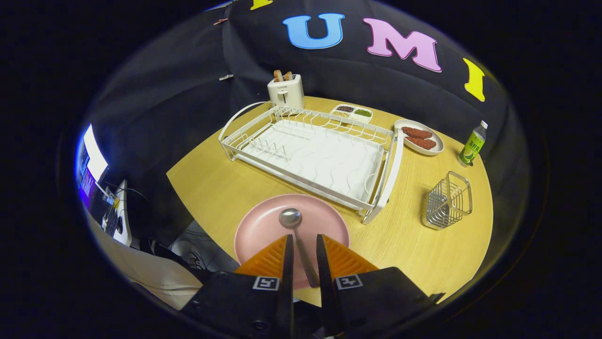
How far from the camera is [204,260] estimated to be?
76.7 cm

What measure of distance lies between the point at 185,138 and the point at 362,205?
37.60 inches

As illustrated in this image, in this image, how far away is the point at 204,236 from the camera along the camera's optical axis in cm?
90.8

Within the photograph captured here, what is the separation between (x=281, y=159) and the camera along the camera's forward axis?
0.399 m

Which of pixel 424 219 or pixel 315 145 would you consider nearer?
pixel 424 219

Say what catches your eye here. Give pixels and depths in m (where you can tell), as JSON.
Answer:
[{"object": "wooden table", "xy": [225, 188], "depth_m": 0.359}, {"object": "white toaster", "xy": [285, 90], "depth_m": 0.443}, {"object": "green drink bottle", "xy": [472, 144]}, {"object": "monitor", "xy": [90, 165]}]

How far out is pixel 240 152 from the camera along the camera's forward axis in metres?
0.346

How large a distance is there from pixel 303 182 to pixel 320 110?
44.4cm

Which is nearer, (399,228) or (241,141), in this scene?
(399,228)

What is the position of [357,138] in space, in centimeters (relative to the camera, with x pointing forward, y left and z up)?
(42.6, -15.6, 12.7)

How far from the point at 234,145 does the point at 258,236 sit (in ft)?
1.100

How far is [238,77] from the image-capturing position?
715mm

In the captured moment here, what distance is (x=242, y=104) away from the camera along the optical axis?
86.4 centimetres

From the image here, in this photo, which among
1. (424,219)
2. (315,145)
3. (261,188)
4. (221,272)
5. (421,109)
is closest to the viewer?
(221,272)

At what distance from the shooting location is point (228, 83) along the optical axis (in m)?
0.717

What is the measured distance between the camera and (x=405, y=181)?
1.052 ft

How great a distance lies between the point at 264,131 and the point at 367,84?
52.7 centimetres

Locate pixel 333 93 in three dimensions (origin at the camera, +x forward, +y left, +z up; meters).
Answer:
(0.669, -0.146, 0.478)
